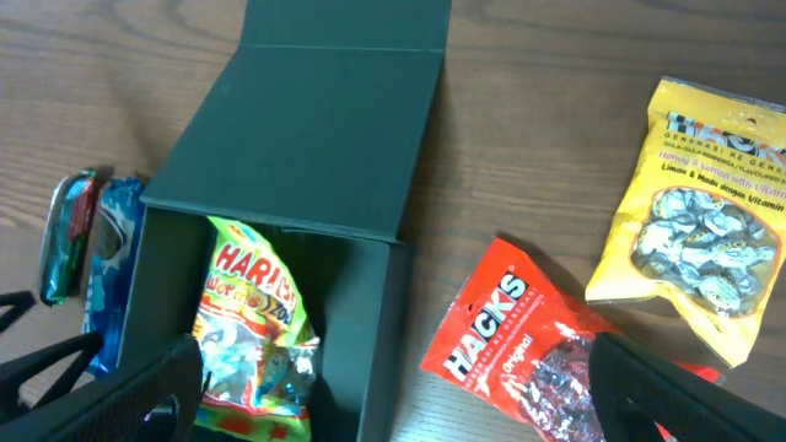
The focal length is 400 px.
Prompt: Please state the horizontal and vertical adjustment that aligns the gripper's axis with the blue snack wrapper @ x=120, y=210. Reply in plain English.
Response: The sideways and vertical offset from the gripper's axis to the blue snack wrapper @ x=120, y=210 is 24.2 centimeters left and 6.9 centimeters down.

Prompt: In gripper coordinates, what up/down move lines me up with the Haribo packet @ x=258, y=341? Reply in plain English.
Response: The TCP, moving up or down in gripper coordinates to center on the Haribo packet @ x=258, y=341, needs to go 15.1 centimeters down.

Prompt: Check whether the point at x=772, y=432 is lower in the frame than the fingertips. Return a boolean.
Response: True.

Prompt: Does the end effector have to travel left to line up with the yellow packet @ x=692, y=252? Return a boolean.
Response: false

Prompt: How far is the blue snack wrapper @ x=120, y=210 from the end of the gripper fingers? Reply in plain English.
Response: The gap from the gripper tips to the blue snack wrapper @ x=120, y=210 is around 35.6 centimeters.

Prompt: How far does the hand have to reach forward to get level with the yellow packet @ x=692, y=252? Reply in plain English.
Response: The axial distance from the jaws to the yellow packet @ x=692, y=252 is 15.4 centimeters.

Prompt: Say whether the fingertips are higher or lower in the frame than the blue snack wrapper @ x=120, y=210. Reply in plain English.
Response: In the frame, the fingertips appear lower than the blue snack wrapper @ x=120, y=210.

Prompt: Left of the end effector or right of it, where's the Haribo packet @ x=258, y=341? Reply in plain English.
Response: Relative to the end effector, the Haribo packet @ x=258, y=341 falls on the left.

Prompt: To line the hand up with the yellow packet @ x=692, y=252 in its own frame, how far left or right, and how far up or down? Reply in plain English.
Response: The sideways and vertical offset from the gripper's axis to the yellow packet @ x=692, y=252 is 19.6 centimeters right and 5.5 centimeters down.

